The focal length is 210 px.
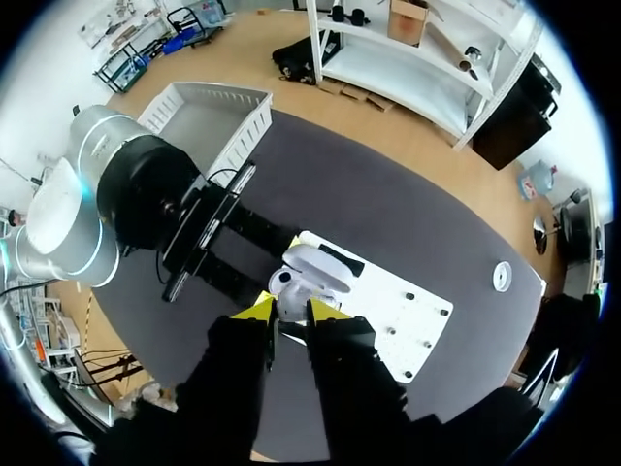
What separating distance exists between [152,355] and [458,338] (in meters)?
0.613

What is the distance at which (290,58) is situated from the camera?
1189 mm

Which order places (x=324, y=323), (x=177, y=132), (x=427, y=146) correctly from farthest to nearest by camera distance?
(x=427, y=146)
(x=177, y=132)
(x=324, y=323)

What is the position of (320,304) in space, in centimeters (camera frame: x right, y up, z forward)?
(1.1, -3.8, 9.5)

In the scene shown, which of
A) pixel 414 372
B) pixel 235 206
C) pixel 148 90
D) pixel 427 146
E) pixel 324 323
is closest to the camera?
pixel 324 323

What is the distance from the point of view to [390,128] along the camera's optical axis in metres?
1.165

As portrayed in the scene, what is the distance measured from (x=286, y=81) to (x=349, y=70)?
51.5 centimetres

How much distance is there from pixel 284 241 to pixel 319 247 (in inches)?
5.66

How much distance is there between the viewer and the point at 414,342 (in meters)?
0.255

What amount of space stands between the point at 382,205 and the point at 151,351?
546mm

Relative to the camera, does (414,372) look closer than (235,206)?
No

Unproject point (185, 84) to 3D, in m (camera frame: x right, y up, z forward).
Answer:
(-0.271, 0.342, 0.351)

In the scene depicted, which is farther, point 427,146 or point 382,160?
point 427,146

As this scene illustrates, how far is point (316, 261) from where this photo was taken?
12.1 cm

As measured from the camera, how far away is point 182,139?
40.0 cm

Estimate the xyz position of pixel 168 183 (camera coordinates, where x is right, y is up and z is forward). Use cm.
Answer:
(-7.7, 2.5, 10.2)

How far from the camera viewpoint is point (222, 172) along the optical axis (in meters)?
0.304

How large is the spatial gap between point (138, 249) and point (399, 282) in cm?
50.7

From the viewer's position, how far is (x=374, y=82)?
1080 millimetres

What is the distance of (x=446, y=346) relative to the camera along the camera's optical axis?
247 mm

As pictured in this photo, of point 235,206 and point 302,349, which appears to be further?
point 302,349

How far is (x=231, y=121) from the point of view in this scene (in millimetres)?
391

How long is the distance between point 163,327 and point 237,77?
76.50 inches
